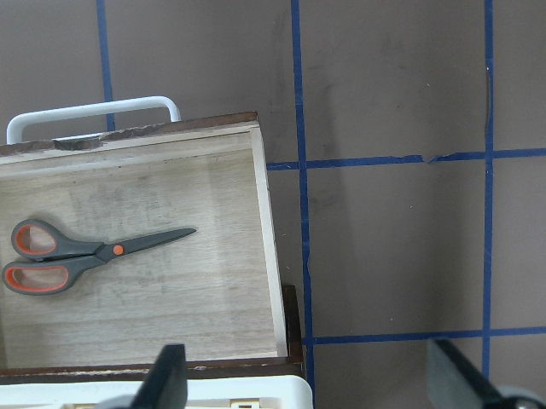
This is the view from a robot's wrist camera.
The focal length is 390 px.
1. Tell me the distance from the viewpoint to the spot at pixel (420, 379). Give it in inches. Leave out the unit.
21.3
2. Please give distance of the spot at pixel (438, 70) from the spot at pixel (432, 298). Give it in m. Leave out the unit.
0.297
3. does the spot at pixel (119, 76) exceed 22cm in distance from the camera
yep
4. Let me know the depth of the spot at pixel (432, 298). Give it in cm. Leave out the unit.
52.7
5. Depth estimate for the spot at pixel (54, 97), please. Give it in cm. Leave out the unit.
50.7
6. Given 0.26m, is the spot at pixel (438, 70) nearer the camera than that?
nope
